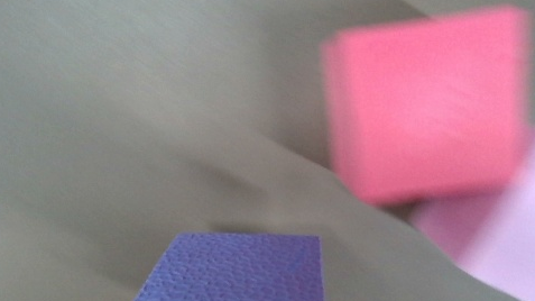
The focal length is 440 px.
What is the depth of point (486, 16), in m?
0.15
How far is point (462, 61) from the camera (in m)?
0.15
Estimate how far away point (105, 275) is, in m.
0.23
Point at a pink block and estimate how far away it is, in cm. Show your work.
Position in the image: (427, 94)
Edges: (420, 20), (445, 194)
Span in pixels = √((445 - 420)² + (194 - 20)²) = 176 px
Physical span ≈ 6.2 cm
Depth = focal length × physical span / span in pixels = 440 × 6.2 / 176 = 15.5 cm
